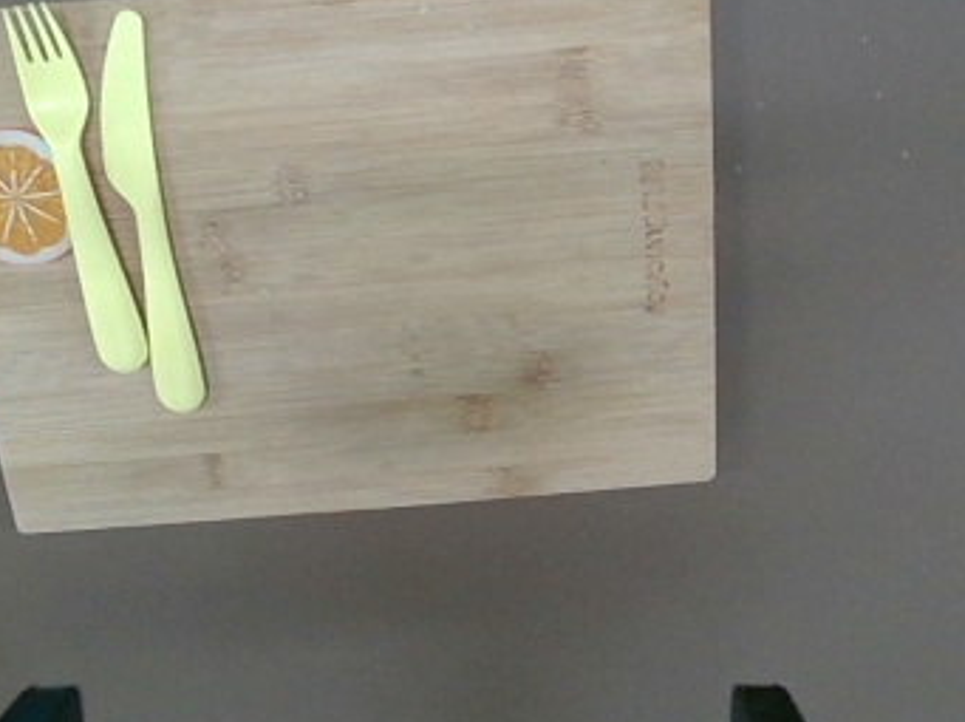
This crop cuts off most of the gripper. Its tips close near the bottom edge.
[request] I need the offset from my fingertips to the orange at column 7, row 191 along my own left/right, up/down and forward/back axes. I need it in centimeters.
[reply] left by 18.7; up by 8.0; forward by 30.0
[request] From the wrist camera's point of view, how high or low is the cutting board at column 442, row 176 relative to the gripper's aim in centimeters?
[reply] up by 8.5
